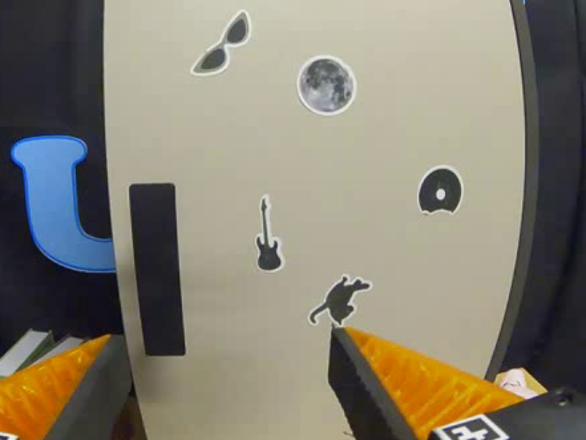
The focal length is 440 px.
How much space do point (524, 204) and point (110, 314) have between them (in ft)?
2.430

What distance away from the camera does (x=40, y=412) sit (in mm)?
89

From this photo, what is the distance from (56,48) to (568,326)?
1538 mm

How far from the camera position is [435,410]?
9.7 centimetres

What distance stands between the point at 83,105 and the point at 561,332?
143.2 cm

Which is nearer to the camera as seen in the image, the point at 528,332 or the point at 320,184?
the point at 320,184

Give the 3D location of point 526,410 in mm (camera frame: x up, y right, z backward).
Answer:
(-52, 55, -81)

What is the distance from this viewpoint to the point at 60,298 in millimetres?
767

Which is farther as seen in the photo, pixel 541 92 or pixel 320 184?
pixel 541 92

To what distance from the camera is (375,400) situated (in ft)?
0.351

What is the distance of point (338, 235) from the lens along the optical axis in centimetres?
28.7

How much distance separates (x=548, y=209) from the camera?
1052 millimetres

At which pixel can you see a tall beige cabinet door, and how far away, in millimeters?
(314, 176), 273 millimeters

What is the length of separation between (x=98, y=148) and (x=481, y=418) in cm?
76.4

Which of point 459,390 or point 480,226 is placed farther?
point 480,226

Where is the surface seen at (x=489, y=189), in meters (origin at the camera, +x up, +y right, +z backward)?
(0.022, 0.154, -0.316)

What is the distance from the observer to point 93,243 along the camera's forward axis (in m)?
0.744

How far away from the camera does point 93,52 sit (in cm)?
67.1
